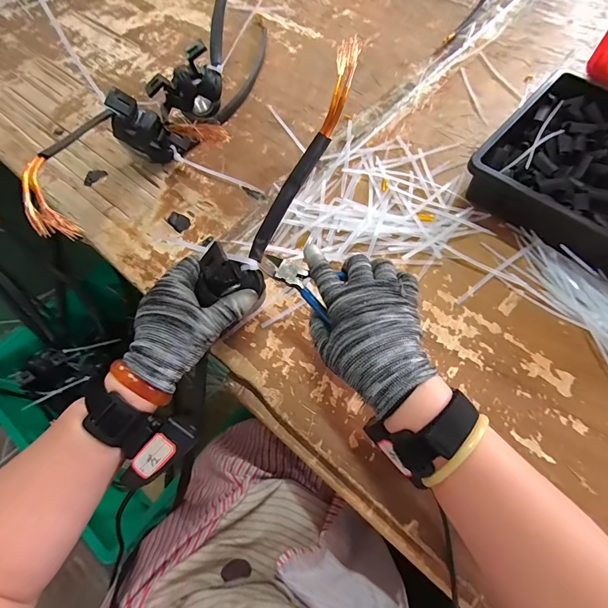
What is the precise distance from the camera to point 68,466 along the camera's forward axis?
28.5 cm

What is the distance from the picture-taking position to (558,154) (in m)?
0.458

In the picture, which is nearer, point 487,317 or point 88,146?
point 487,317

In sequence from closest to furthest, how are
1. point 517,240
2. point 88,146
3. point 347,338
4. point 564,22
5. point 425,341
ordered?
point 347,338
point 425,341
point 517,240
point 88,146
point 564,22

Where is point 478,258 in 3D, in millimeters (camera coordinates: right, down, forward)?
(214, -56, 431)

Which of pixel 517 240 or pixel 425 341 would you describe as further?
pixel 517 240

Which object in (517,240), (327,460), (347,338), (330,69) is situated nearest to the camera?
(347,338)

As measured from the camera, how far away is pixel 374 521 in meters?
0.334

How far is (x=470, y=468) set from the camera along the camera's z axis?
9.97 inches

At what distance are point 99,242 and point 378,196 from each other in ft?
1.209

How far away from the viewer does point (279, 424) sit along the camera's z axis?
370 mm

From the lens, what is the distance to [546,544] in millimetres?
219

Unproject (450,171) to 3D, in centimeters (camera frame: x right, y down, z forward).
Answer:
(20.3, -18.4, 49.2)

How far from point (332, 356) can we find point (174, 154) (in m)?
0.385

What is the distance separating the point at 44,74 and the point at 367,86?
54.7 cm

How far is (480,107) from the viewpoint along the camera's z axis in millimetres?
554

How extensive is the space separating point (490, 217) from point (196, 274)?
373 mm

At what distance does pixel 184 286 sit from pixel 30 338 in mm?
709

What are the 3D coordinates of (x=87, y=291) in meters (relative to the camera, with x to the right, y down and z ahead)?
(-0.526, -0.030, 0.858)

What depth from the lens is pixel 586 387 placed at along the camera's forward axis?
36.4cm

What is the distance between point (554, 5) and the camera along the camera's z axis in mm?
667

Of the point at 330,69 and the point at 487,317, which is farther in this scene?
the point at 330,69

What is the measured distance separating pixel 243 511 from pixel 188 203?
0.389 m
